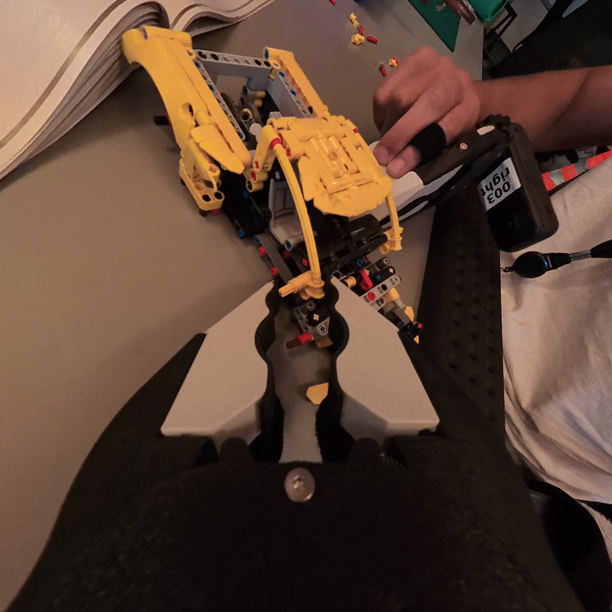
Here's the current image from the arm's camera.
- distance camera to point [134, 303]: 5.2 inches
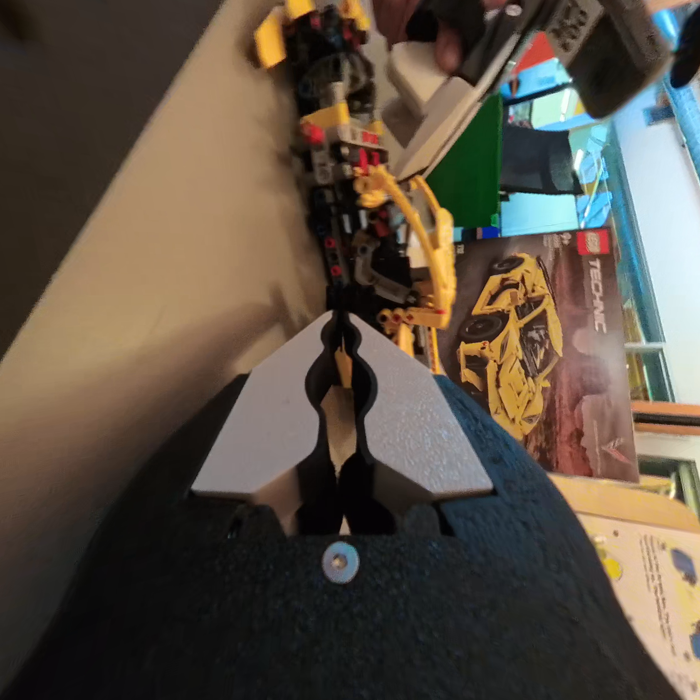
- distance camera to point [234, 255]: 4.7 inches
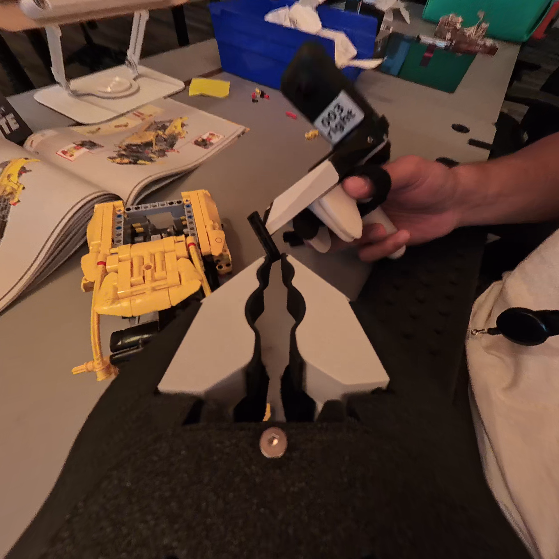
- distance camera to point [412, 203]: 8.1 inches
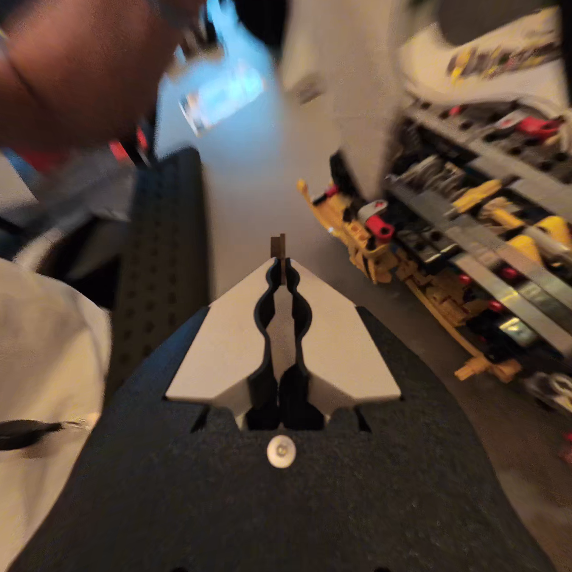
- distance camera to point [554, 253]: 4.1 inches
